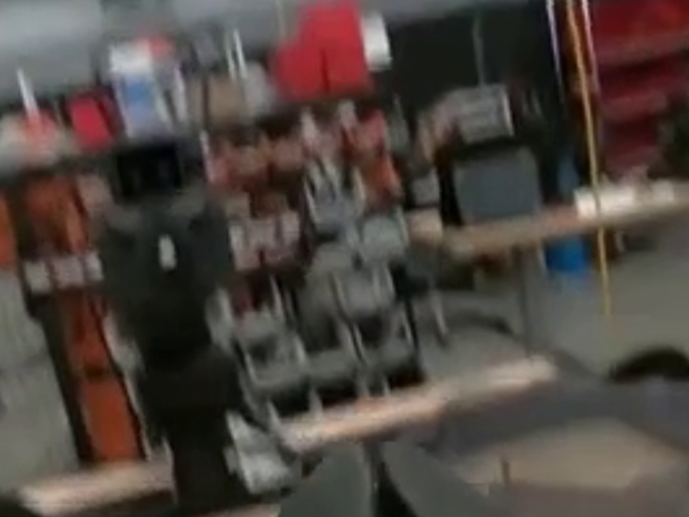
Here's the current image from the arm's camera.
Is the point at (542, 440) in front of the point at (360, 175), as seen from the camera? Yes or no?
Yes.
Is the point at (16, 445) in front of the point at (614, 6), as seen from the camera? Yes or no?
Yes.
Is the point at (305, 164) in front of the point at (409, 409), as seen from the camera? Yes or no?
No.
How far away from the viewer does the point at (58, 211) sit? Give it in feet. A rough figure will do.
Approx. 8 feet.
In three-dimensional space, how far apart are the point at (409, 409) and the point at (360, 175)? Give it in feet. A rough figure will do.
Approx. 5 feet.
